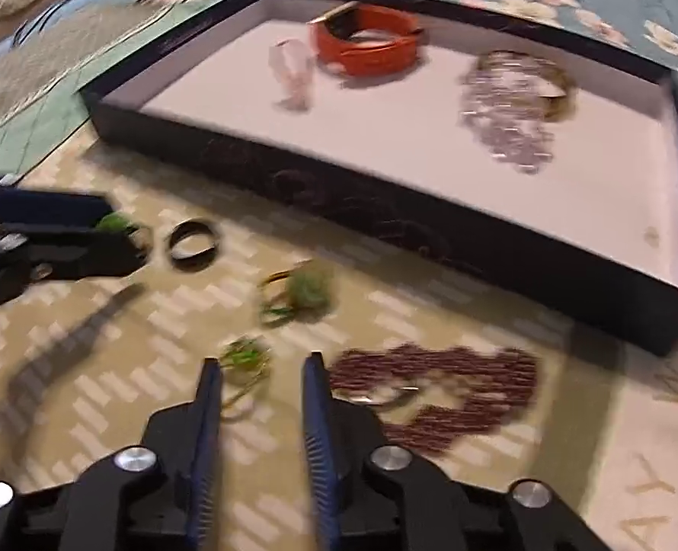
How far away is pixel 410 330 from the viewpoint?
0.15m

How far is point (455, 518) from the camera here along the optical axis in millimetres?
67

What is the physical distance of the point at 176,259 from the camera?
0.572ft

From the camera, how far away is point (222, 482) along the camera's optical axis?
0.402 ft

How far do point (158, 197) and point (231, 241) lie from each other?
49 mm

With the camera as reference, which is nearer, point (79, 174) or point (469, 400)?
point (469, 400)

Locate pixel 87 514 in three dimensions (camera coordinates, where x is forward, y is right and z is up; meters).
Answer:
(0.059, -0.038, -0.039)

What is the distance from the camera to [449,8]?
26.5 centimetres

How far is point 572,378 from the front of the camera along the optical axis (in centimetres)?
13.8

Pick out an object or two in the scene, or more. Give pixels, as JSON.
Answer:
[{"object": "small green ring", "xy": [244, 362]}, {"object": "purple bead bracelet", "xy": [455, 389]}]

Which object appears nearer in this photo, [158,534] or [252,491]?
[158,534]

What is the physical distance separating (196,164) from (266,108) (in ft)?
0.20

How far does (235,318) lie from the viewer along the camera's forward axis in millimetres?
158

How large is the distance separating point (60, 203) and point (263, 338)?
100mm

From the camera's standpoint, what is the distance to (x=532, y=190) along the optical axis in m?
0.19

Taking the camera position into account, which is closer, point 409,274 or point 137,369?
point 137,369

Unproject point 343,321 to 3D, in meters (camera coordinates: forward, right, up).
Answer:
(0.157, 0.002, -0.015)

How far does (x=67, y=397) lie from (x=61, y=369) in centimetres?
1.3
